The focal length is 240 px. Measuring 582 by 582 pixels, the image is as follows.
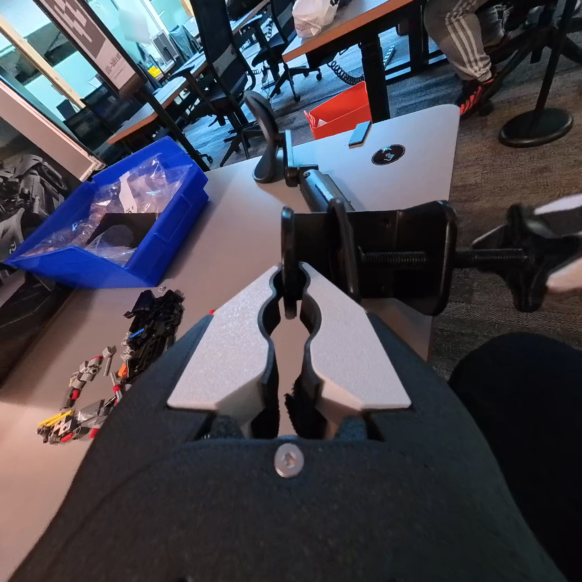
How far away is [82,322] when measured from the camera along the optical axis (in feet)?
1.28

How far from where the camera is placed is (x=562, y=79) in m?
1.19

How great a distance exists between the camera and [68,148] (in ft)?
2.07

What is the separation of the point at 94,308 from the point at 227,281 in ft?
0.90

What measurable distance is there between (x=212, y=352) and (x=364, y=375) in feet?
0.15

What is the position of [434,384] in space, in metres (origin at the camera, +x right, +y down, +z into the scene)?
(0.040, 0.026, 0.068)

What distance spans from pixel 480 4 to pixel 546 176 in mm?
774

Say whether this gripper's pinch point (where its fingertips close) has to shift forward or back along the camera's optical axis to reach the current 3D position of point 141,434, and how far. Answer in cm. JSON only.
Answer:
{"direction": "back", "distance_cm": 9.5}

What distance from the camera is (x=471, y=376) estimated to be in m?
0.36

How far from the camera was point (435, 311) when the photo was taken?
0.13 meters

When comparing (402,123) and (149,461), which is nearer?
(149,461)

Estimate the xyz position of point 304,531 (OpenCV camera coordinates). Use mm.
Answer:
(2, 40, 41)

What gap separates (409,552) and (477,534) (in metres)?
0.01

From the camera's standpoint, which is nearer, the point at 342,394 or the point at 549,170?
the point at 342,394

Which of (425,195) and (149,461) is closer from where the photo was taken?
(149,461)

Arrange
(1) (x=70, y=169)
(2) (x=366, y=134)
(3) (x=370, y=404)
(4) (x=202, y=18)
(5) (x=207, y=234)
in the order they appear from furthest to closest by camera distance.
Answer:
(4) (x=202, y=18)
(1) (x=70, y=169)
(5) (x=207, y=234)
(2) (x=366, y=134)
(3) (x=370, y=404)

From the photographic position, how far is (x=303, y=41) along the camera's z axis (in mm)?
1106

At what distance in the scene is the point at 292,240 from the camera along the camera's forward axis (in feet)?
0.37

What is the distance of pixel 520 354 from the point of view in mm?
333

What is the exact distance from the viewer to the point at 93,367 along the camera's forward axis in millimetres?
298

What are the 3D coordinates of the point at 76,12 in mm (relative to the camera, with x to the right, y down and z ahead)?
(-462, -601, 526)

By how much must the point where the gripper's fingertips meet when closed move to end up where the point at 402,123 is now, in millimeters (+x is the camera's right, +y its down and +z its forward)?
(134, -186, 143)

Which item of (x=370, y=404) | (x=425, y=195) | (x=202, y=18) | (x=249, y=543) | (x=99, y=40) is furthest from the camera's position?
(x=202, y=18)

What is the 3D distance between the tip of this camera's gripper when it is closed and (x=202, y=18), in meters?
2.24

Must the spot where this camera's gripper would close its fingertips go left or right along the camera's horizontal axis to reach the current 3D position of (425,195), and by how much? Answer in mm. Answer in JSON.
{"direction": "right", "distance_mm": 121}

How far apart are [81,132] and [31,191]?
3889 millimetres

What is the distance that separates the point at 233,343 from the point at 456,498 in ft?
0.21
